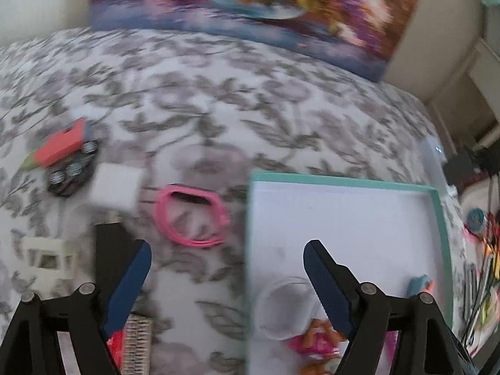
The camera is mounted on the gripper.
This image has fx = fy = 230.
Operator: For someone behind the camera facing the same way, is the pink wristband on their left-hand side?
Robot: Yes
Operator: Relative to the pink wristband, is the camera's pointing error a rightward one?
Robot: Yes
